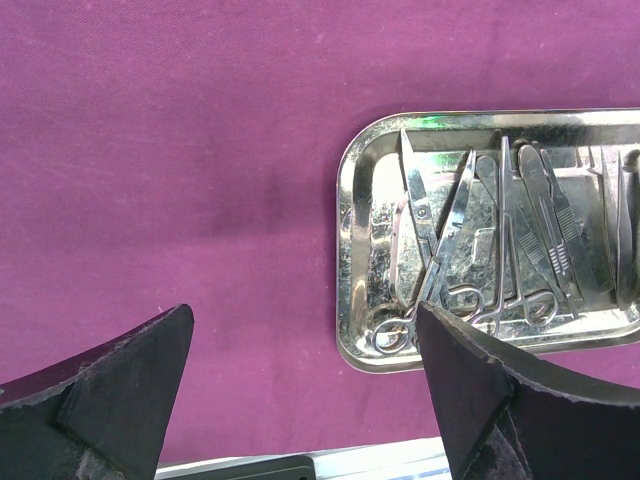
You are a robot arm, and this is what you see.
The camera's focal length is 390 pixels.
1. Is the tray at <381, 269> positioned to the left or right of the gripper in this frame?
Right
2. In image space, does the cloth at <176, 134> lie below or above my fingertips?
Above
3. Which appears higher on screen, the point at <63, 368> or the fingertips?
The fingertips
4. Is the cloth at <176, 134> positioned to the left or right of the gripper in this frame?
Left
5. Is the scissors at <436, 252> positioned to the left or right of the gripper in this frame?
Right
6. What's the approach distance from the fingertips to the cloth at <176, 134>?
Approximately 84mm
